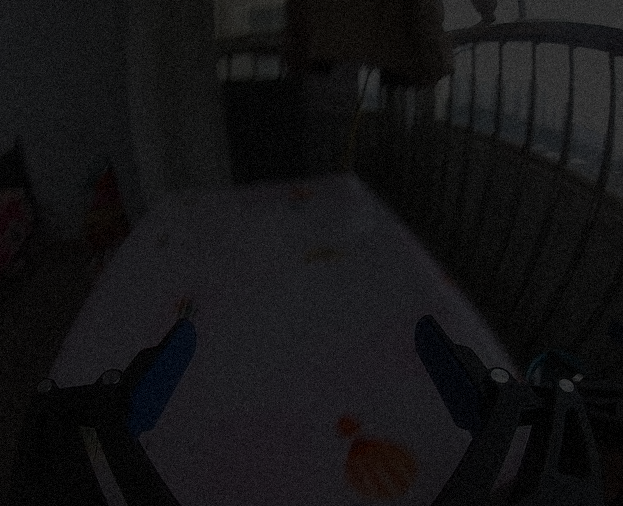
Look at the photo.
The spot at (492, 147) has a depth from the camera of 30 in.
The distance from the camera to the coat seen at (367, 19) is 22 in.
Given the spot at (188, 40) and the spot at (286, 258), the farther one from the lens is the spot at (188, 40).
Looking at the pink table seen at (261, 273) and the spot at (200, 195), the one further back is the spot at (200, 195).
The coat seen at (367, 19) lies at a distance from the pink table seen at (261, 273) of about 30 in.
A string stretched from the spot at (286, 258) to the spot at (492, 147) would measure 34 in.
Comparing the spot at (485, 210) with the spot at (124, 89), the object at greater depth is the spot at (485, 210).
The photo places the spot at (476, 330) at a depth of 11 in.
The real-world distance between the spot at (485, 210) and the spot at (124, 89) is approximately 52 in.
